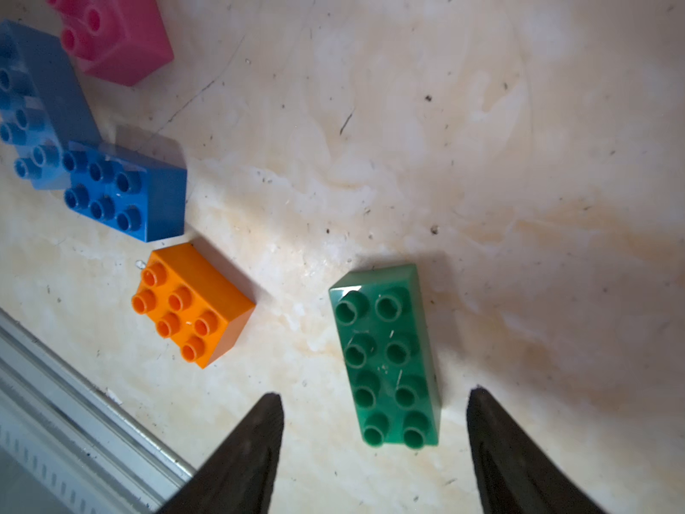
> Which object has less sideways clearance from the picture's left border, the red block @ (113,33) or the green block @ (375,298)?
the red block
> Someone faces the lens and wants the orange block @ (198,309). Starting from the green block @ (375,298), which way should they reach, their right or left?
right
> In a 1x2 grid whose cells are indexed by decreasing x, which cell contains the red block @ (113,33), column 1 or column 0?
column 1
